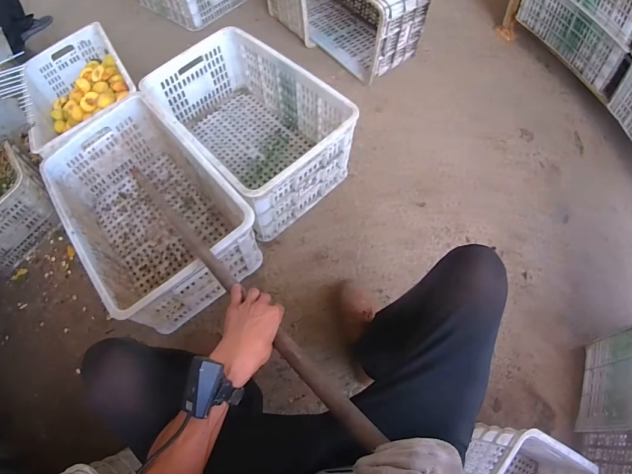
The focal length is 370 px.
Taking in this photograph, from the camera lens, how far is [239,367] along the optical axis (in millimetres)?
417

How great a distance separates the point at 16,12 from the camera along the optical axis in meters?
1.169

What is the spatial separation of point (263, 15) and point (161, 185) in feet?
2.955

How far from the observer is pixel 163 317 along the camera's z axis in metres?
0.782

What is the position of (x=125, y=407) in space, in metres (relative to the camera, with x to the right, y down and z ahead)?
(-0.224, 0.225, 0.388)

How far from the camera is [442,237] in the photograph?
1.025 metres

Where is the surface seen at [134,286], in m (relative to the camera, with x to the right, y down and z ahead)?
(-0.485, 0.142, 0.914)

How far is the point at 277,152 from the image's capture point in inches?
43.08

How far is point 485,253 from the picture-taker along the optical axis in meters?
0.462

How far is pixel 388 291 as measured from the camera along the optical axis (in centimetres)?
95.8

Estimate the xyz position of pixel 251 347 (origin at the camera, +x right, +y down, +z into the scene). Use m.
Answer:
(-0.074, 0.136, 0.438)

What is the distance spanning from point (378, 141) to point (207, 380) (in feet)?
3.119

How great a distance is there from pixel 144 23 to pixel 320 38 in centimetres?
98.6

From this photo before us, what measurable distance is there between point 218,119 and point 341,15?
2.354 feet

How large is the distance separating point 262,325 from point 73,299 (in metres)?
0.757

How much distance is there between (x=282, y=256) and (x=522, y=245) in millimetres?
748

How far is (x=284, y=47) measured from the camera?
4.438 feet

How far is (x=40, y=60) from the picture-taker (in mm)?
960
